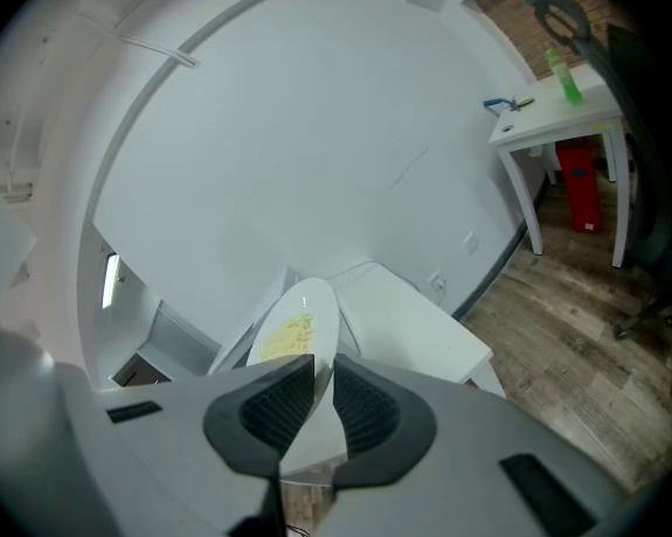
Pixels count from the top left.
> Determine whether the surface at (353, 224) is positioned at a distance of less than 400 mm from the camera.
A. No
B. Yes
A. No
> Quick one: the surface at (413, 344) nearer the lens than the surface at (438, 301)?
A. Yes
B. No
A. Yes
> What distance is the surface at (422, 316) from the camera at?
A. 185 mm
B. 89 mm
C. 381 mm
D. 43 mm
C. 381 mm
> what depth is the surface at (307, 229) at
A. 725 mm
B. 3116 mm
C. 1504 mm
D. 350 mm
A. 725 mm
> Find the distance between the surface at (276, 243) and the camera.
A. 722 mm
B. 2059 mm
C. 1219 mm
A. 722 mm
> Compute the norm of the vector from the surface at (438, 301) to the surface at (353, 224).
A. 684 mm
B. 389 mm
C. 221 mm
A. 684 mm
> How far away from the viewer does the surface at (341, 269) sit?
A. 801 mm
B. 505 mm
C. 319 mm
A. 801 mm
